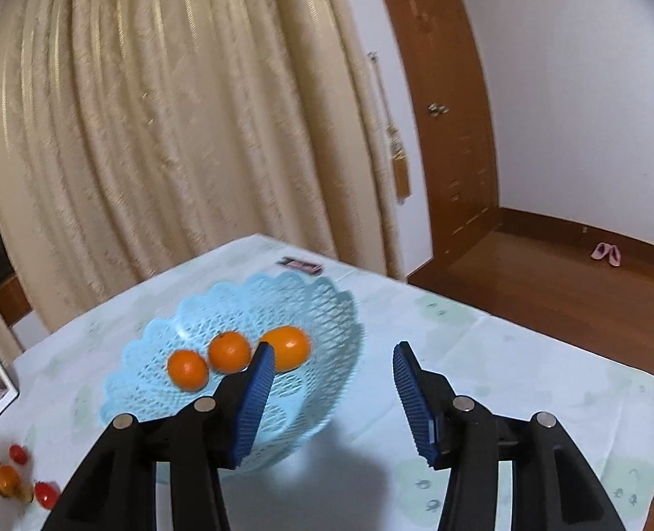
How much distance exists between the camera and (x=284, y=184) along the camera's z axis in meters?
0.83

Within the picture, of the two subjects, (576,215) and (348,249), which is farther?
(576,215)

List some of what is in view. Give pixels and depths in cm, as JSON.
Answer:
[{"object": "blue basket", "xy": [335, 312], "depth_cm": 22.4}]

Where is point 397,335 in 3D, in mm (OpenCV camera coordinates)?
(60, 59, 237)

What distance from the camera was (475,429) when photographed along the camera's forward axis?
0.06m

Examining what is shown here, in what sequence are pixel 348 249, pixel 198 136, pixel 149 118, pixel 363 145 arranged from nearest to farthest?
1. pixel 149 118
2. pixel 198 136
3. pixel 363 145
4. pixel 348 249

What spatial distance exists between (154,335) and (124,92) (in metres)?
0.70

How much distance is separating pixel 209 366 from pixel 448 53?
1.95 m

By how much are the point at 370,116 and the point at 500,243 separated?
1.57m

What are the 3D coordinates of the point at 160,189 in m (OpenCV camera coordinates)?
(-0.426, -0.197, 0.637)

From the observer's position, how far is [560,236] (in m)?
1.66

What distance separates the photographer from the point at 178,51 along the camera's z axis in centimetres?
56.2

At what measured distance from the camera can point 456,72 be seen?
1.38 meters

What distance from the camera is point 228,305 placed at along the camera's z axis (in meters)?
0.28

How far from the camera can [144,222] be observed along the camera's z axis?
0.66 m

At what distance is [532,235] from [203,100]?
7.565 feet

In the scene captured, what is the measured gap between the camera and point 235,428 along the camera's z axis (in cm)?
6.9
